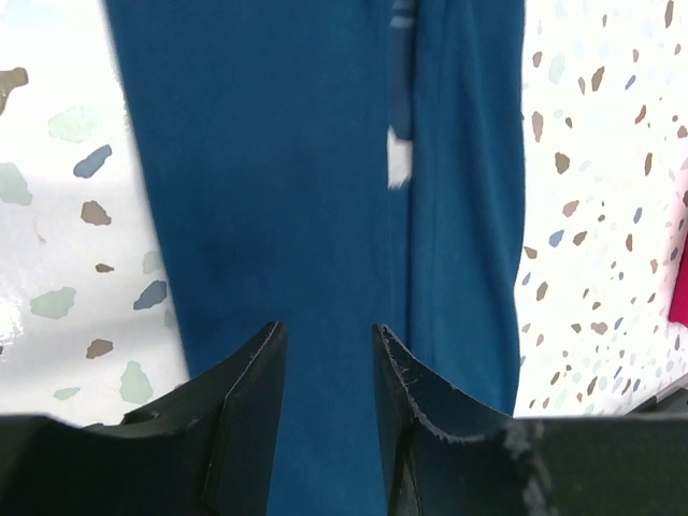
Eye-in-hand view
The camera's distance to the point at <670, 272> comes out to 0.44 m.
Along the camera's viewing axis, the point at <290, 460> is 0.22 m out.
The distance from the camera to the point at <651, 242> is 0.40 m.
